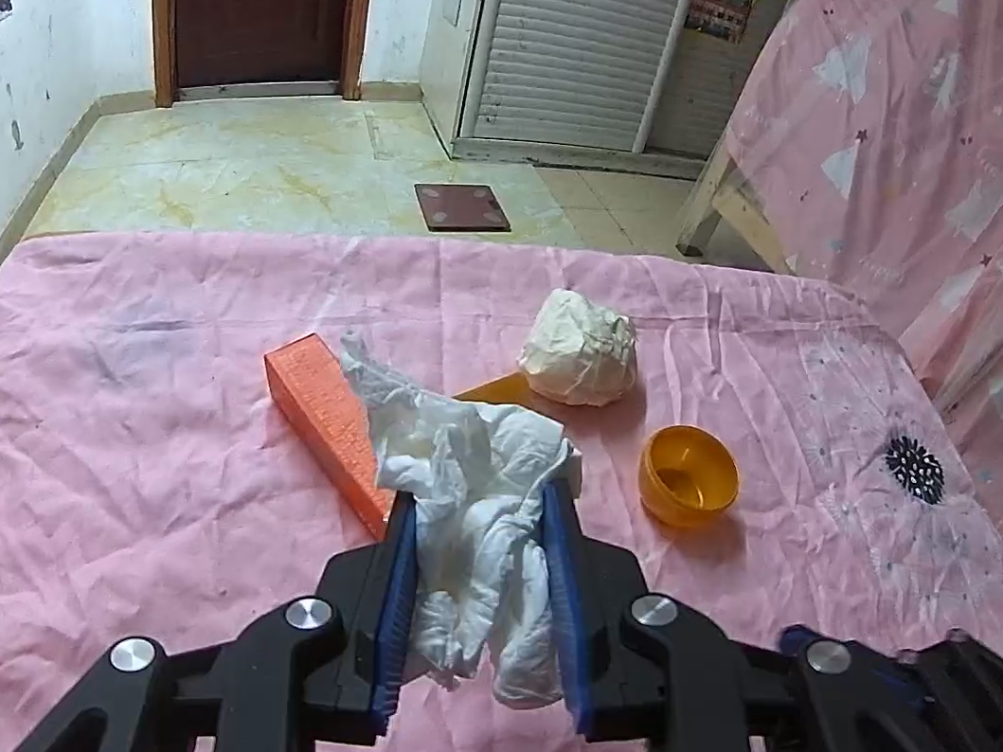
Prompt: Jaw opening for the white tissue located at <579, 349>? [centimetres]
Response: 5.1 centimeters.

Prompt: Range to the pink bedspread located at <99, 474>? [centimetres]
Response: 18.3 centimeters.

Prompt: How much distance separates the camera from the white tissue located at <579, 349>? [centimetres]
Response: 23.6 centimeters.

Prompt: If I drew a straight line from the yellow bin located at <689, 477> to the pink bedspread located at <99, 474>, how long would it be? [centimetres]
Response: 23.6 centimeters.

